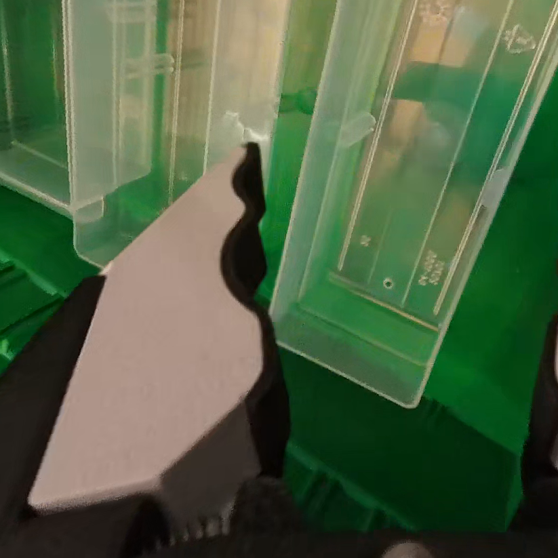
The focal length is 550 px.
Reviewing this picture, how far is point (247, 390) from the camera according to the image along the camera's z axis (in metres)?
0.076

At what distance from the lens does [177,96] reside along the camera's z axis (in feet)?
0.717

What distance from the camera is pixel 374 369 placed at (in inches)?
7.18

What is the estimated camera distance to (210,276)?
0.095 meters

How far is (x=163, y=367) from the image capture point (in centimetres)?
8.2

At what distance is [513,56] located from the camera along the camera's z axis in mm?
136

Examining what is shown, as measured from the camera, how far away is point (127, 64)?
0.199 meters

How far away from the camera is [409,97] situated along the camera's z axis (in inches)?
6.24

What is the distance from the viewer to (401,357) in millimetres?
181
